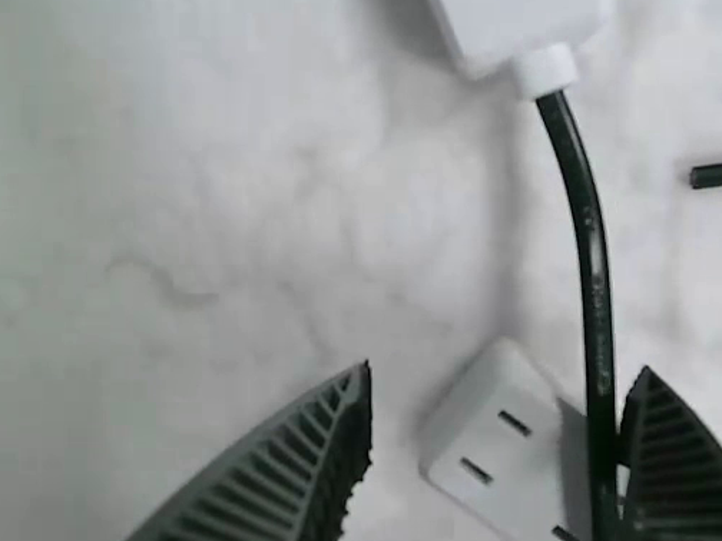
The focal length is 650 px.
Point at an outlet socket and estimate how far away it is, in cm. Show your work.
Pixel: (502, 458)
Edge pixels: (488, 525), (576, 411)
Apparent span = √((576 − 488)² + (525 − 411)²) = 144 px
Physical span ≈ 3.2 cm
Depth = focal length × physical span / apparent span = 650 × 3.2 / 144 = 14.4 cm
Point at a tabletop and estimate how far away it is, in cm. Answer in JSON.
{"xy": [166, 136], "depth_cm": 14.3}
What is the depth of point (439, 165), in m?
0.137
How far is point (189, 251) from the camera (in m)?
0.146
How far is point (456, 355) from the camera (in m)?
0.143
